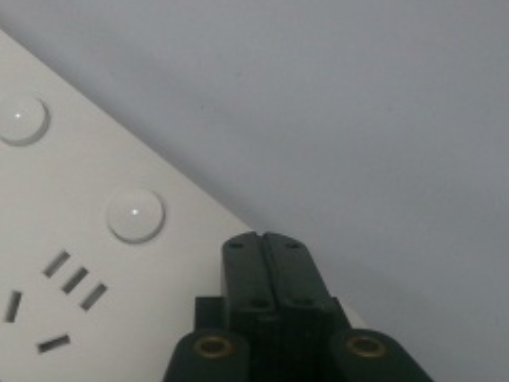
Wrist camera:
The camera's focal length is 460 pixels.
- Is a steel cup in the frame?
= no
